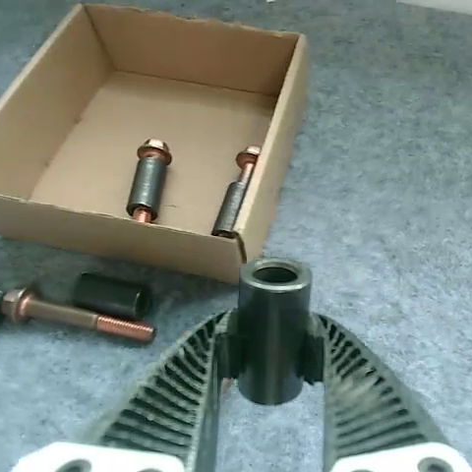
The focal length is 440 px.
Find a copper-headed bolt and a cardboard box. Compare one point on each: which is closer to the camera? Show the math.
Copper-headed bolt: pixel (23, 305), depth ≈ 22.1 cm
Cardboard box: pixel (121, 78), depth ≈ 32.7 cm
Compare the depths: 22.1 < 32.7
Closer to the camera: copper-headed bolt
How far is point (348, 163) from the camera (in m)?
0.290
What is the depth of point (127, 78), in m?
0.327
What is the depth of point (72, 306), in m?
0.226
